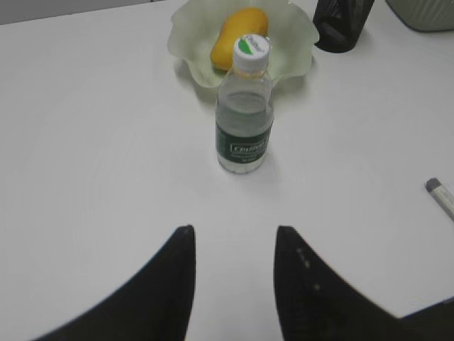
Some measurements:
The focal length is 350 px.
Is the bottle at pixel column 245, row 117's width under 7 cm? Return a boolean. True
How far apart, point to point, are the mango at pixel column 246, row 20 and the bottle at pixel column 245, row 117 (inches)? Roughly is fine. 9 in
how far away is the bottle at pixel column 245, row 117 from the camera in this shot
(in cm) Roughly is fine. 34 cm
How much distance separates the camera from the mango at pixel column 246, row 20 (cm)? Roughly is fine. 50 cm
